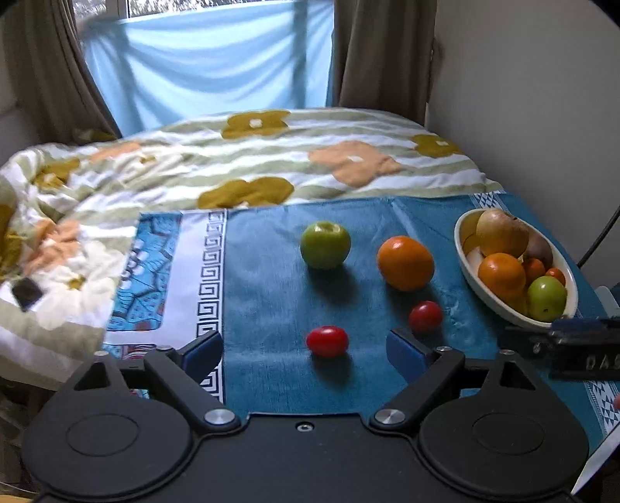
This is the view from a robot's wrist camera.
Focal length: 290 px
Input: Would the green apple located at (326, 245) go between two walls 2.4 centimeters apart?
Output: No
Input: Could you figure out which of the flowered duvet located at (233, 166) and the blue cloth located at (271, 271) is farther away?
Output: The flowered duvet
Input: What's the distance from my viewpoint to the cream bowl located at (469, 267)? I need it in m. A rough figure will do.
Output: 0.27 meters
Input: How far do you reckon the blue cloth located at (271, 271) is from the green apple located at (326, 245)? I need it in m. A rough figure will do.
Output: 0.07 meters
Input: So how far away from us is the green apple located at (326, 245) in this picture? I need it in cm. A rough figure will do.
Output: 28 centimeters
